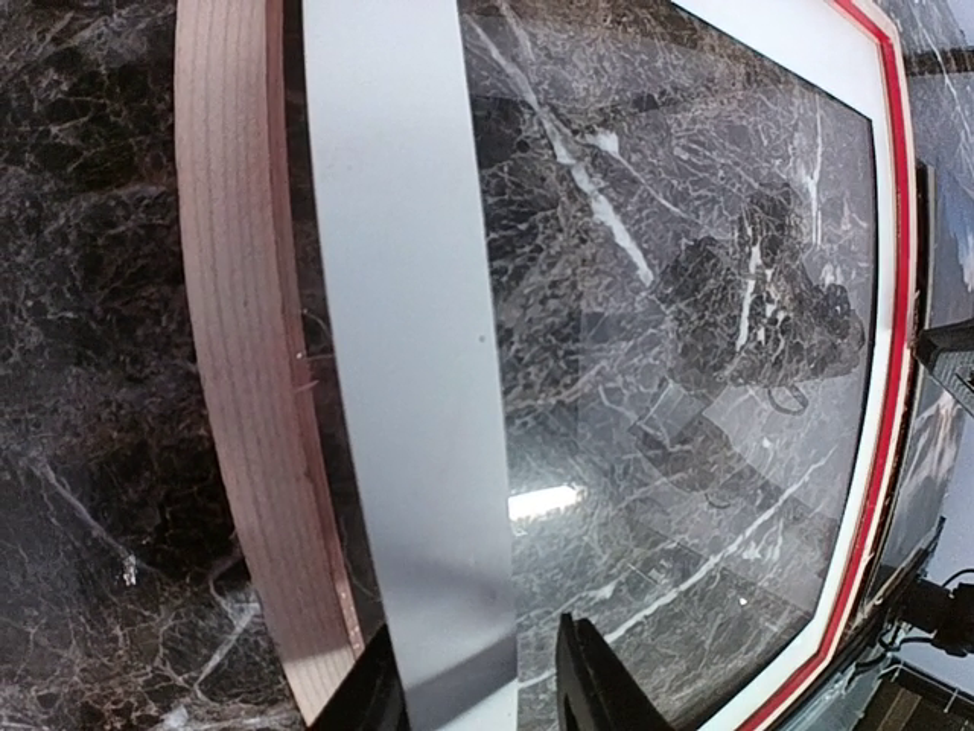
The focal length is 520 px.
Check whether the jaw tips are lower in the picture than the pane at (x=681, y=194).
Yes.
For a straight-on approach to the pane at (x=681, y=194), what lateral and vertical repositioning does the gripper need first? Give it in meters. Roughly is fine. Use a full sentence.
The planar move that aligns the end effector with the pane at (x=681, y=194) is 0.06 m right and 0.08 m up.
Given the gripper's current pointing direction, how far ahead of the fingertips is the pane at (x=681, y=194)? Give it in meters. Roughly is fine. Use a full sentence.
Moving straight along its axis, the tool tip reaches the level of the pane at (x=681, y=194) after 0.09 m.
